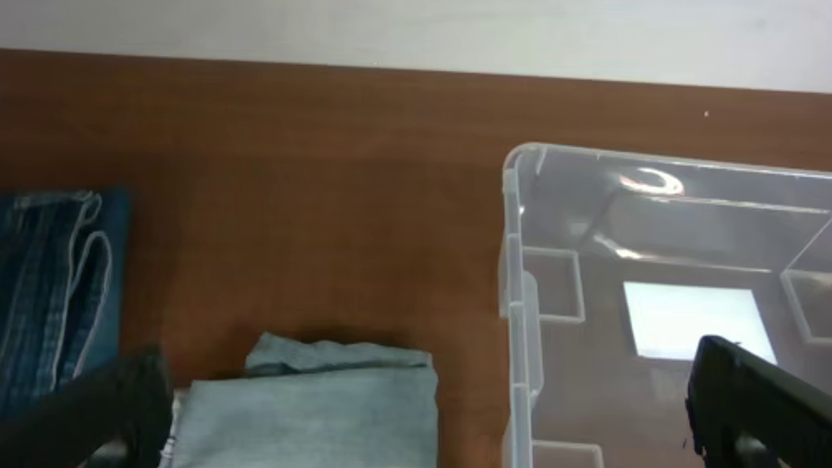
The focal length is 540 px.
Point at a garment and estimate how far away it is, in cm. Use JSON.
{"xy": [336, 410], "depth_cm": 37.0}
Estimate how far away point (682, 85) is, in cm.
69.3
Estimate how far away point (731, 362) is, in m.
0.083
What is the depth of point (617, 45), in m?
0.647
